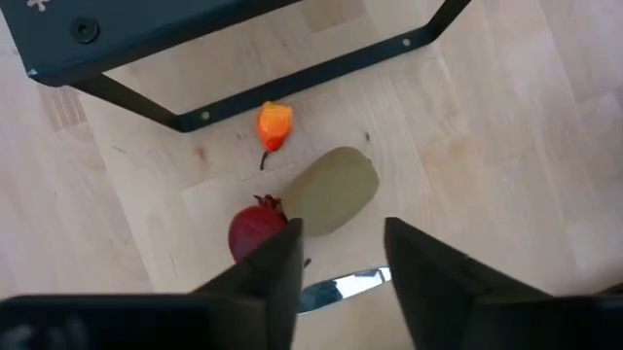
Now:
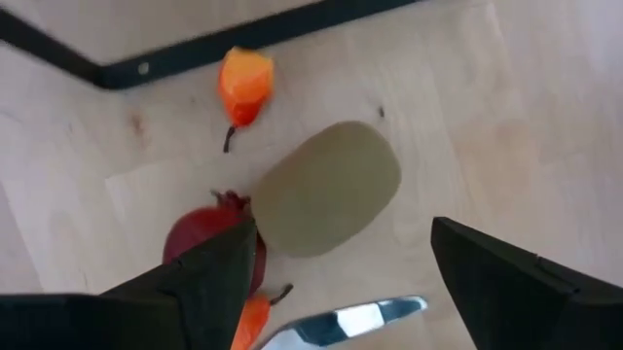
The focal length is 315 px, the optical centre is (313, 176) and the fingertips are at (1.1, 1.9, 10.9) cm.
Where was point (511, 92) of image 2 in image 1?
[460, 119]
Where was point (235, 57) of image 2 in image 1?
[268, 107]
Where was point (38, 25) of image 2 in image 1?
[135, 90]
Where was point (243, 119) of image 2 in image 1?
[273, 147]
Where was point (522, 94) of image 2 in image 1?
[468, 120]
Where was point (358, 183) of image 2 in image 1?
[351, 186]
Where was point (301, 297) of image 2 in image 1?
[315, 267]
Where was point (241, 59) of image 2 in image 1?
[272, 109]
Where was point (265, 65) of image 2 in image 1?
[287, 111]
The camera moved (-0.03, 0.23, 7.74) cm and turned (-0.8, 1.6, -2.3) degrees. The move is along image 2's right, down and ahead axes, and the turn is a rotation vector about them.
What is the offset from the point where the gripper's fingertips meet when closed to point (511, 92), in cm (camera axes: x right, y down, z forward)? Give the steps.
Same point in image 1: (460, 119)
Lens distortion: small
With the camera's turn undone = (460, 119) rotated by (0.8, -1.6, 2.3) degrees = (452, 121)
Disparity in x = 452 - 511 = -59 px
Pixels from centre = 452 - 313 = 139 px
Depth = (focal length × move right - pixels from centre × move ahead) / disparity = (315 × (-0.03) - 139 × 7.74) / (-59) = (-9.45 - 1075.86) / (-59) = -1085.31 / (-59) = 18.4 cm
Right of the camera ≈ 11.7 cm
Down from the camera ≈ -5.0 cm
From the fingertips = (right, down, depth) - fingertips = (11.7, -5.0, 18.4) - (1.1, 1.9, 10.9) = (10.6, -6.9, 7.5) cm
Between the fingers? no
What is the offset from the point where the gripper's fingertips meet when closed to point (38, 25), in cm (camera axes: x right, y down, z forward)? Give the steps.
Same point in image 1: (135, 90)
Lens distortion: small
With the camera's turn undone = (135, 90) rotated by (0.8, -1.6, 2.3) degrees = (126, 76)
Disparity in x = 126 - 38 = 88 px
Pixels from centre = 126 - 313 = -187 px
Depth = (focal length × move right - pixels from centre × move ahead) / disparity = (315 × (-0.03) - (-187) × 7.74) / 88 = (-9.45 - (-1447.38)) / 88 = 1437.93 / 88 = 16.3 cm
Right of the camera ≈ -14.4 cm
Down from the camera ≈ -8.0 cm
From the fingertips = (right, down, depth) - fingertips = (-14.4, -8.0, 16.3) - (1.1, 1.9, 10.9) = (-15.5, -9.9, 5.4) cm
Between the fingers? no
